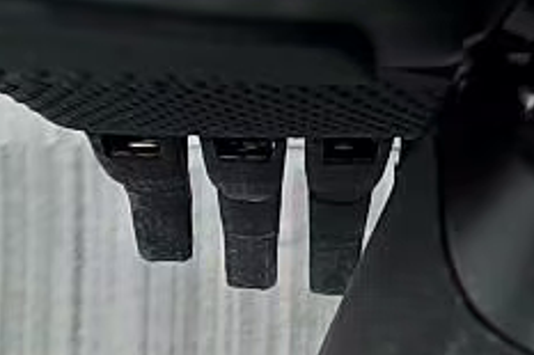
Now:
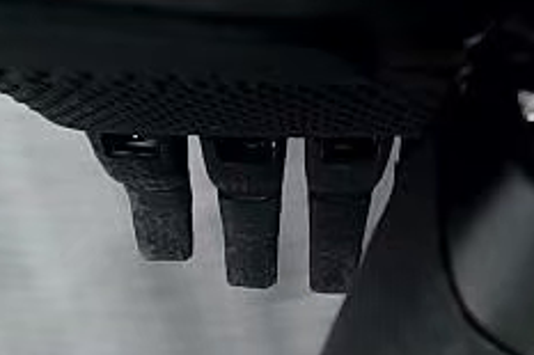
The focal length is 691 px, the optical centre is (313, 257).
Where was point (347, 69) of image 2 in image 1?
on the gripper
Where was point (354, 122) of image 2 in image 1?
on the gripper
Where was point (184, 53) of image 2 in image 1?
on the gripper
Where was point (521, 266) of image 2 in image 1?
on the gripper
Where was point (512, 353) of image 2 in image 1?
on the gripper
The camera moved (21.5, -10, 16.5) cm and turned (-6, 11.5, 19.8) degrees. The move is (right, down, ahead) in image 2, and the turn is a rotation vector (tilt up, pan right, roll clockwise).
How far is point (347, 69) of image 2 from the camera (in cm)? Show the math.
Same point in image 1: it moves with the camera, so can't triangulate
Estimated depth: about 6.7 cm
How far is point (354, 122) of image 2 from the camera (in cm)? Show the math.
Same point in image 1: it moves with the camera, so can't triangulate
Estimated depth: about 8.4 cm
